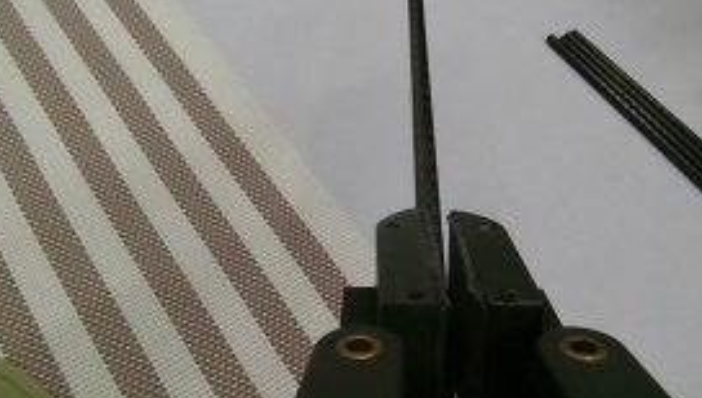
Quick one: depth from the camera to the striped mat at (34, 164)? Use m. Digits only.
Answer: 0.211
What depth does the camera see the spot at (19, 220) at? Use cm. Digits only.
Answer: 19.8
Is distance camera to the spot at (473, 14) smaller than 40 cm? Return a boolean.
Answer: true
